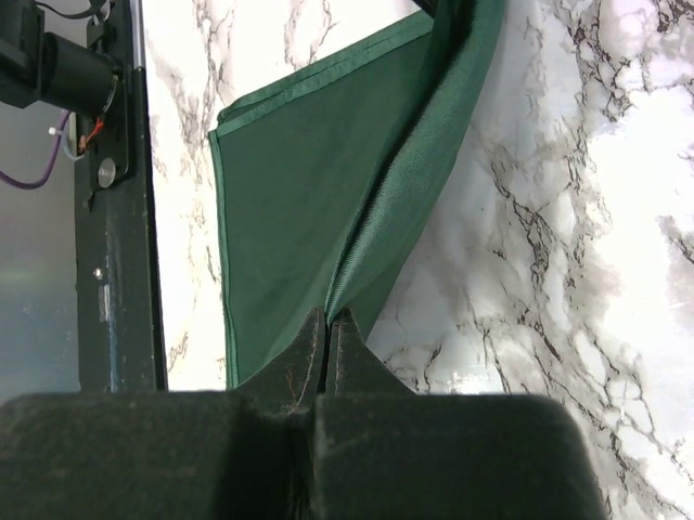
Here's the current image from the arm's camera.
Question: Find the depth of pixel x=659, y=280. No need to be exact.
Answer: approximately 18 centimeters

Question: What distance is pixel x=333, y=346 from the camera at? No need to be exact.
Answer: approximately 11 centimeters

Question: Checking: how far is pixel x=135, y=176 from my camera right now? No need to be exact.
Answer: approximately 41 centimeters

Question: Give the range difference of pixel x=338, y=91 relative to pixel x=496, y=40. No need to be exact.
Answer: approximately 5 centimeters

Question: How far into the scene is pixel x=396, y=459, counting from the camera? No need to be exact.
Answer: approximately 3 centimeters

